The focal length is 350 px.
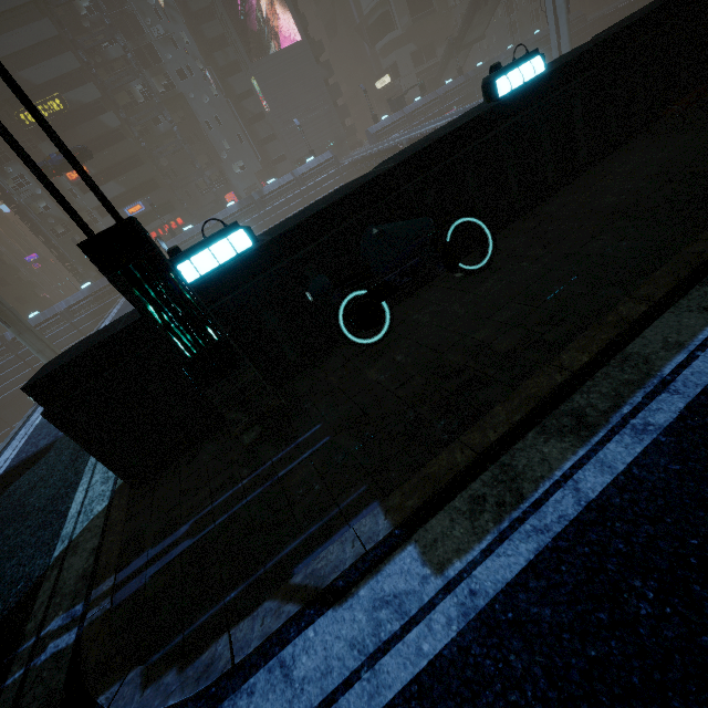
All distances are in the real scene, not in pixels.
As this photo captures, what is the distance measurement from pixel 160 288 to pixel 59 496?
15.6 feet

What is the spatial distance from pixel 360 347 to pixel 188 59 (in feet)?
194

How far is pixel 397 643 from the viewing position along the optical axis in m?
2.32

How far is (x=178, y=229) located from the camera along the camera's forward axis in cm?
5094

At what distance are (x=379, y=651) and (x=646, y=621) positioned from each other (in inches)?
61.2

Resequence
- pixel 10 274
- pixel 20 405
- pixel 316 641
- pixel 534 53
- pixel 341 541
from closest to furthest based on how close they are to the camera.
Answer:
pixel 316 641, pixel 341 541, pixel 534 53, pixel 20 405, pixel 10 274

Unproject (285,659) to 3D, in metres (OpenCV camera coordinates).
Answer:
(-0.49, 2.21, 2.56)

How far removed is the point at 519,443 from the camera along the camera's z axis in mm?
3109

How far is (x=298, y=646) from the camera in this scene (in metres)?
2.60

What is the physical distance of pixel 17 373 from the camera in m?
37.6

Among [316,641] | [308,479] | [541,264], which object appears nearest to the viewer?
[316,641]

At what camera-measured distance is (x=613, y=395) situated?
3037mm

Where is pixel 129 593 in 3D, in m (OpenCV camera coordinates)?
(-2.33, 2.49, 3.68)

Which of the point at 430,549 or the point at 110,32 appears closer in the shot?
the point at 430,549

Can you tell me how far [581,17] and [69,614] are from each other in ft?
276

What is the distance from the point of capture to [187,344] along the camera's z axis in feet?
14.9

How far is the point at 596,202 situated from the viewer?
19.6 ft

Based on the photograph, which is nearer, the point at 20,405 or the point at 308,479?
the point at 308,479

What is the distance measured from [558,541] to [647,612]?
523 millimetres

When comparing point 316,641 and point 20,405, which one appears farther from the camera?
point 20,405

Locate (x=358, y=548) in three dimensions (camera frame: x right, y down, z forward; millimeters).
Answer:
(41, 1611, 2938)

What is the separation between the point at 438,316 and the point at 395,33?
261ft

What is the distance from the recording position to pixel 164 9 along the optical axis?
42.8 m
